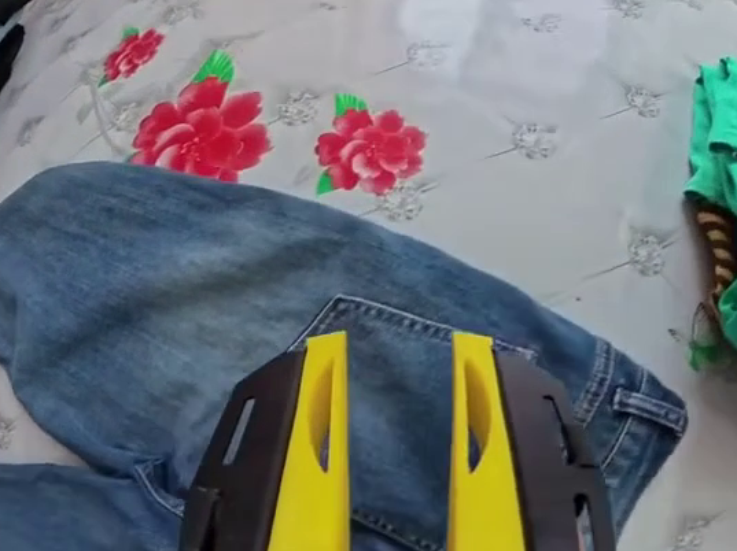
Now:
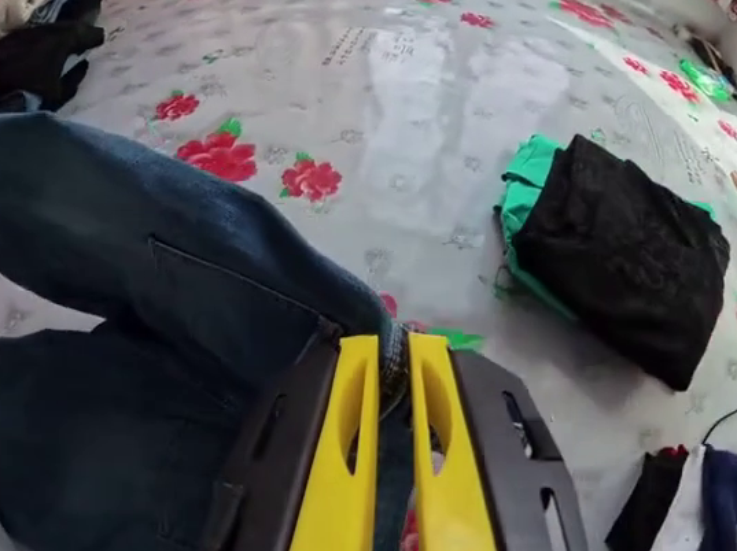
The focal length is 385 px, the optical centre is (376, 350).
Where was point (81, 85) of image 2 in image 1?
[17, 60]
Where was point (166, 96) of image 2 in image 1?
[117, 41]
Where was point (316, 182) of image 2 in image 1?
[379, 155]
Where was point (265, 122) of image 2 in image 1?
[271, 47]
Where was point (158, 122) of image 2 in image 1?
[109, 85]
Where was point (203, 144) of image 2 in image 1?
[177, 108]
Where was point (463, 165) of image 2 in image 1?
[626, 103]
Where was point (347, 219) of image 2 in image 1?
[449, 230]
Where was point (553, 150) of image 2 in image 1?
out of view
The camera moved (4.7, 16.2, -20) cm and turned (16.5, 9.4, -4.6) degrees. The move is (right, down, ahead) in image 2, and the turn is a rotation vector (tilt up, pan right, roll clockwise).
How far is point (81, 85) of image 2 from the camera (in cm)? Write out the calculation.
Match in image 1: (17, 60)
Lens distortion: too large to triangulate
Estimated depth ≈ 56.3 cm
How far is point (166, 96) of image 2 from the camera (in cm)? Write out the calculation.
Match in image 1: (117, 41)
Lens distortion: too large to triangulate
Estimated depth ≈ 54.2 cm
